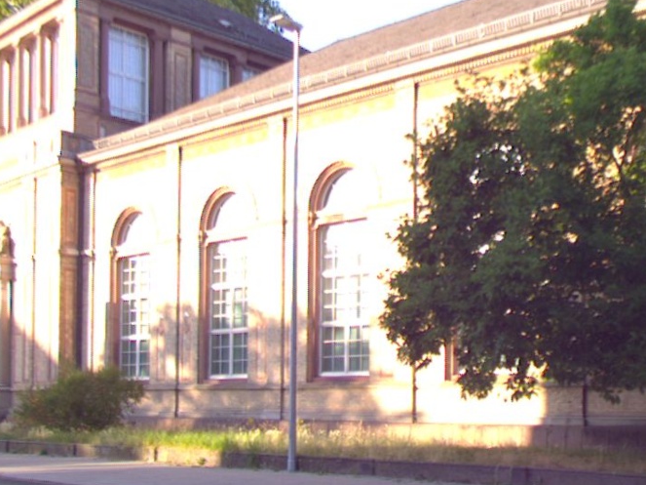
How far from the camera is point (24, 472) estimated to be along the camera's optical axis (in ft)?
68.6

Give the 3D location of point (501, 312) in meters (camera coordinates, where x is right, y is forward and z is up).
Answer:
(2.78, 14.96, -1.05)

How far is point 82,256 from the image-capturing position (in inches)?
1400

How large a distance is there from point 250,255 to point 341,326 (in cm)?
403

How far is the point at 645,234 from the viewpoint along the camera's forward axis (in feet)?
51.0

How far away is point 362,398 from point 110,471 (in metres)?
7.59

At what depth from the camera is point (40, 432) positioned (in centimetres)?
2642

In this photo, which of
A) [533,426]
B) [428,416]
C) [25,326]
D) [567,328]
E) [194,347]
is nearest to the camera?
[567,328]

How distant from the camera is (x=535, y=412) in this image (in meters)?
21.7

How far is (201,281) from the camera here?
3117 cm

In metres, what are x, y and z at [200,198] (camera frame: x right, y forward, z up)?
(-3.78, 31.39, 1.28)

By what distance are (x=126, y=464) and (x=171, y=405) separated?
8.87m

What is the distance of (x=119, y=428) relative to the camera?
27868mm

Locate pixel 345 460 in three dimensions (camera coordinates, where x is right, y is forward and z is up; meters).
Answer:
(0.42, 17.90, -3.95)

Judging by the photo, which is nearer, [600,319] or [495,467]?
[600,319]

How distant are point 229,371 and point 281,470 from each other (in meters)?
11.2

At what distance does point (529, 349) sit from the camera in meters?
14.8

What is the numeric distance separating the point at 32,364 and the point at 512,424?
2073cm

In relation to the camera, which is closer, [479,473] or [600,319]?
[600,319]

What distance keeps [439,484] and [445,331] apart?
8.29ft

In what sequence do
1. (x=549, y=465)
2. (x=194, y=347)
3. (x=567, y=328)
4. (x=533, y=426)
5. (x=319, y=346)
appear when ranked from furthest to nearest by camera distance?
(x=194, y=347), (x=319, y=346), (x=533, y=426), (x=549, y=465), (x=567, y=328)

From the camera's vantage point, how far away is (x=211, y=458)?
20677mm

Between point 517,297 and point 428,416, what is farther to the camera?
point 428,416
